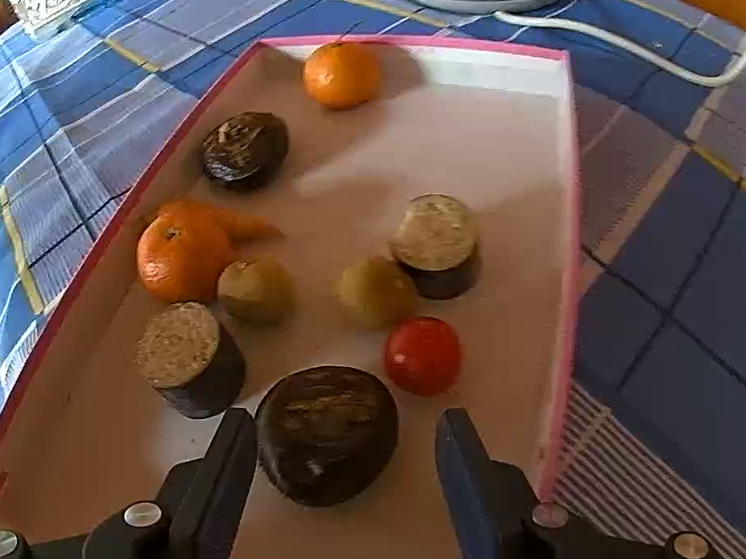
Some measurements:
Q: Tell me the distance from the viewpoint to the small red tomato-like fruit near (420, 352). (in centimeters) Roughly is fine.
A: about 15 centimeters
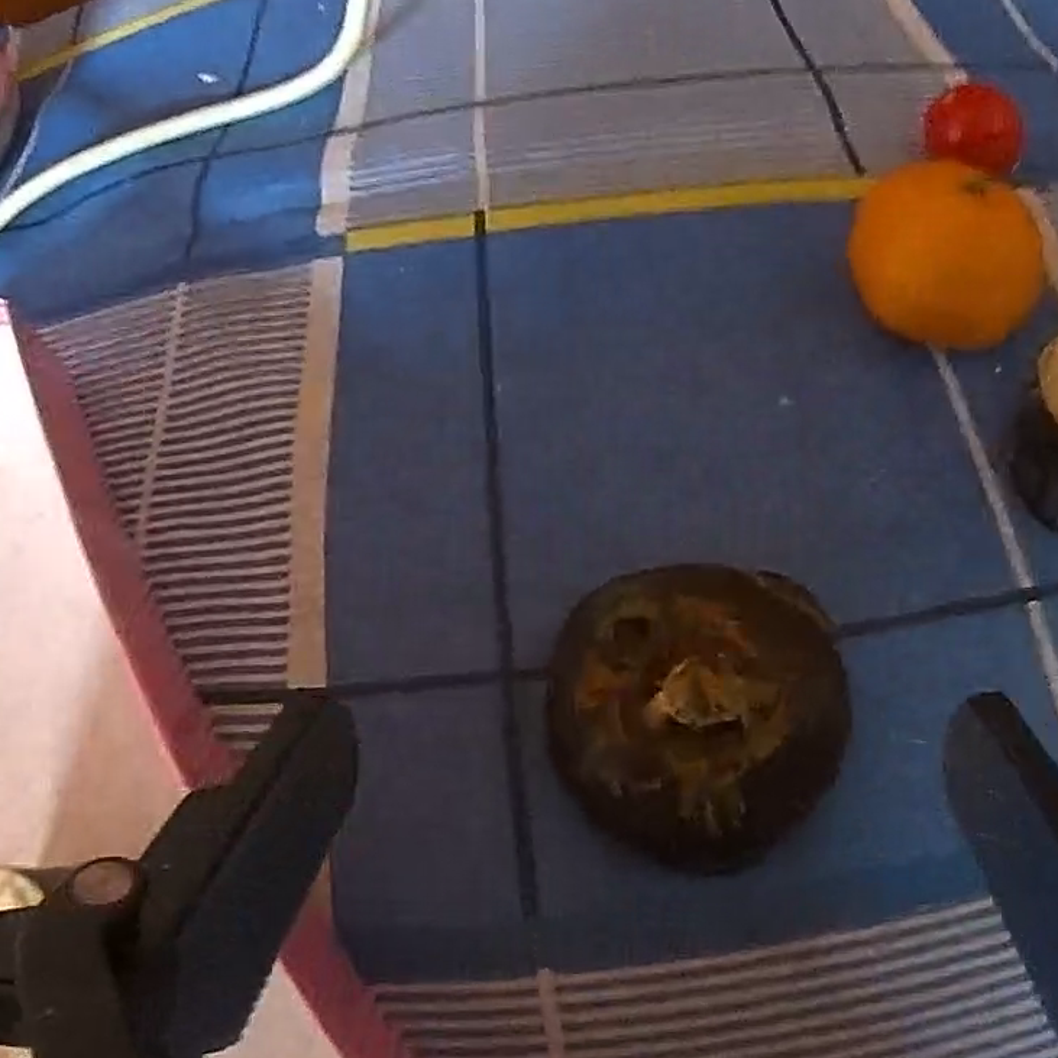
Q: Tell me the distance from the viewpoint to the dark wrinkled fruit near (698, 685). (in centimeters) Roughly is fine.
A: about 12 centimeters
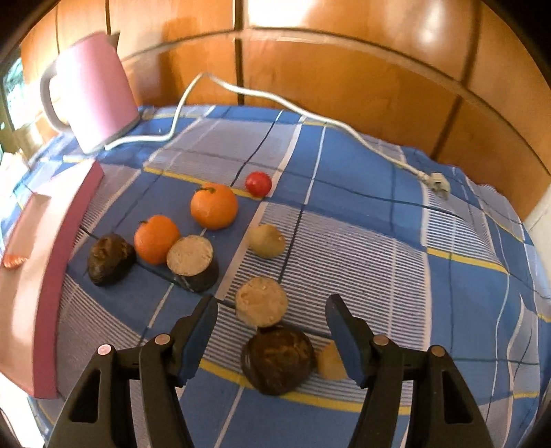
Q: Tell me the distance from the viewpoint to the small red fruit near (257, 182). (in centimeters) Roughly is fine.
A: about 19 centimeters
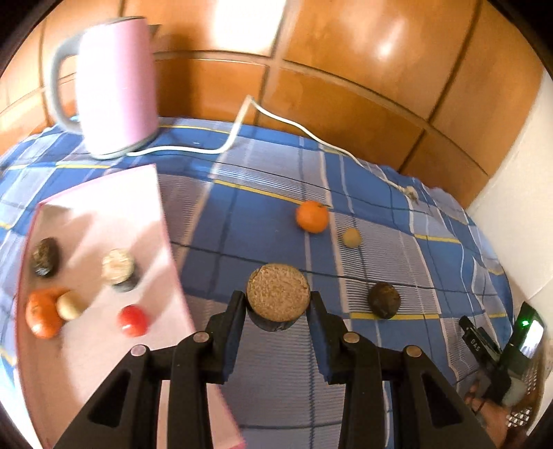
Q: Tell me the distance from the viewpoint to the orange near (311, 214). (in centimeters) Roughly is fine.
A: about 24 centimeters
